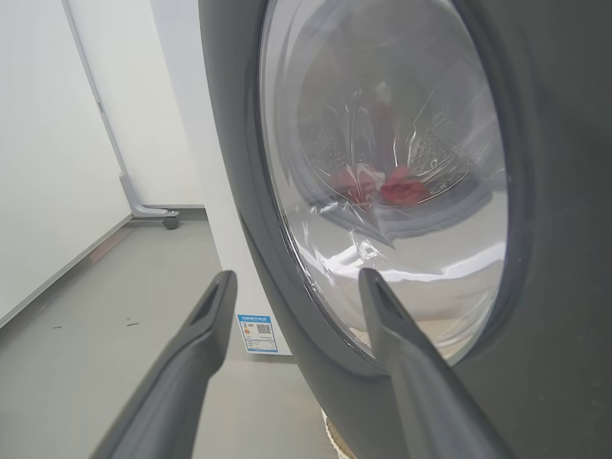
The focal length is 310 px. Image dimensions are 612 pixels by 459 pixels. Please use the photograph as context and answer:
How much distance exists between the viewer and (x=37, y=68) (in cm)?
75.2

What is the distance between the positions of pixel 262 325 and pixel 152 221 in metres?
0.818

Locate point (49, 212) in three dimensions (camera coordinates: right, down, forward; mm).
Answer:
(-707, -45, 816)

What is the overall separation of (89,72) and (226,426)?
1.048 meters

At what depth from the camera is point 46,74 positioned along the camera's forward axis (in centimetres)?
77.6

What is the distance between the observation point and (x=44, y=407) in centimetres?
56.0

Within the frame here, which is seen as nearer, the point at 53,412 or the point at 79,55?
the point at 53,412

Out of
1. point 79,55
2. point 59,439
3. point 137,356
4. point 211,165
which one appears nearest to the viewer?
point 211,165

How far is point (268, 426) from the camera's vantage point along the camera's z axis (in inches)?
20.18

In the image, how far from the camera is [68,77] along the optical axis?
84.5cm

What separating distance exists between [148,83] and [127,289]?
617 millimetres

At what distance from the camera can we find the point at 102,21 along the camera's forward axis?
82.7cm

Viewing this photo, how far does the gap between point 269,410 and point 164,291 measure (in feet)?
1.527

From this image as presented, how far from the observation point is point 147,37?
0.845 m

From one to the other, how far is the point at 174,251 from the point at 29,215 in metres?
0.396

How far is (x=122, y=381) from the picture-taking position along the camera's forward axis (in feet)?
1.981

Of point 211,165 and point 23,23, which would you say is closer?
point 211,165

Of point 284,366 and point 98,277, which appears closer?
point 284,366

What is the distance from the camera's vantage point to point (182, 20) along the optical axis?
321mm

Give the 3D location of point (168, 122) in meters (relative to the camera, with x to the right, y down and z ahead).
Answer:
(-0.440, -0.340, 0.975)

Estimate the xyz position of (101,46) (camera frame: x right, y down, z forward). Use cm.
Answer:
(-60.0, -53.9, 86.3)

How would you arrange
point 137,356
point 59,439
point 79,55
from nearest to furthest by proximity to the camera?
point 59,439 → point 137,356 → point 79,55

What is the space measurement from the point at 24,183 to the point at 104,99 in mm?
369
